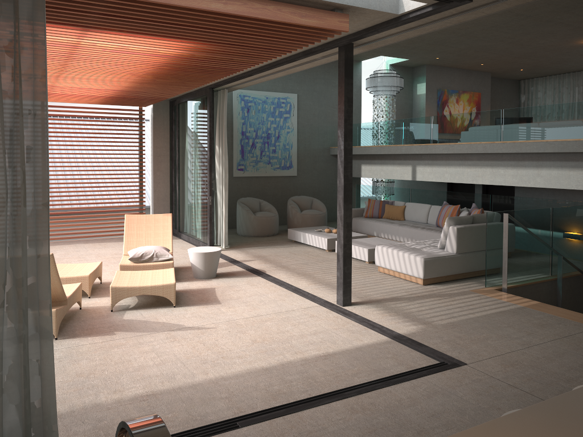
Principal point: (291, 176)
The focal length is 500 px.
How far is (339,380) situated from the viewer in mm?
3818

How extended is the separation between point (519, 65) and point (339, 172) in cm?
1076

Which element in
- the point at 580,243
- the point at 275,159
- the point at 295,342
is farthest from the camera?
the point at 275,159

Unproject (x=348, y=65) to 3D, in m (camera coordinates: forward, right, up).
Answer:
(5.57, 0.63, 1.23)

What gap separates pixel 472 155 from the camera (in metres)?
9.48

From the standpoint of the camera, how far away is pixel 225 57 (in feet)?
18.0

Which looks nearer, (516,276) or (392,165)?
(516,276)

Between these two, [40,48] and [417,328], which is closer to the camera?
[40,48]

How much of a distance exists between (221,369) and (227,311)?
5.01ft

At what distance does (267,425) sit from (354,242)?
551cm

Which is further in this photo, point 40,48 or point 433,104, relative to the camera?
point 433,104

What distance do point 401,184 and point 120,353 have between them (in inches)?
411

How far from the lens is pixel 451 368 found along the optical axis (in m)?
3.99

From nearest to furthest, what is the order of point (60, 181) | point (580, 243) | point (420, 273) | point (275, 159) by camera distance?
point (420, 273)
point (580, 243)
point (275, 159)
point (60, 181)

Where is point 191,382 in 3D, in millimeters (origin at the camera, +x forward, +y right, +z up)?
(3768, -748, -1546)

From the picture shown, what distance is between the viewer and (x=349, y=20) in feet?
15.3

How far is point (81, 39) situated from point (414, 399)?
413 centimetres

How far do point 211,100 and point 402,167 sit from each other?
15.2ft

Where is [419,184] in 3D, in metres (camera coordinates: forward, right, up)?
(13.06, 3.33, -0.20)

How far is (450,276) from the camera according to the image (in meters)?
6.82

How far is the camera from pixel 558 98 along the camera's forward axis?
15539mm

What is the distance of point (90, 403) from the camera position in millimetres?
3449

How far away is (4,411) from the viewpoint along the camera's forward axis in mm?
2464
